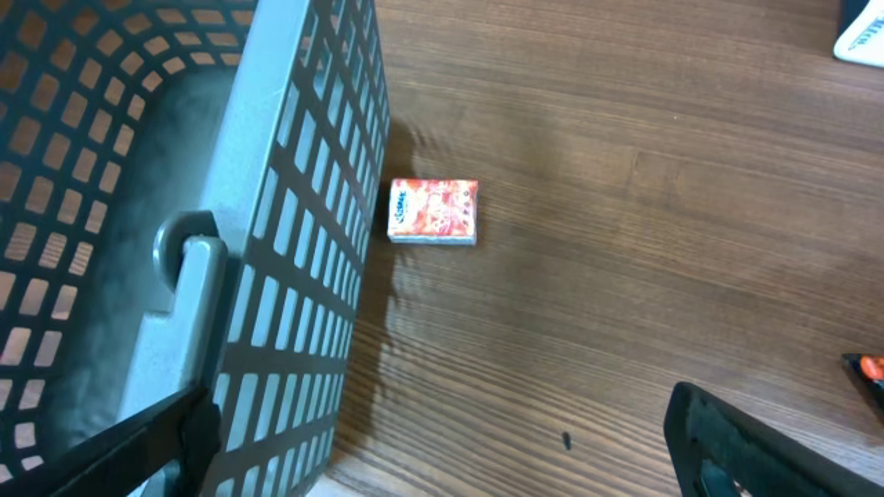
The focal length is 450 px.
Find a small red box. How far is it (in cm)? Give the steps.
Location: (434, 211)
Opposite edges: (389, 210), (477, 213)
Size in pixels = sqrt((477 - 389)**2 + (213 - 210)**2) = 88 px
Actual size ~ 7.4 cm
Distance from the camera = focal length * actual size / size in pixels = 450 * 7.4 / 88 = 37.8 cm
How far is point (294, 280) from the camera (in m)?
0.190
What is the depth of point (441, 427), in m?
0.350
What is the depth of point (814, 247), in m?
0.365
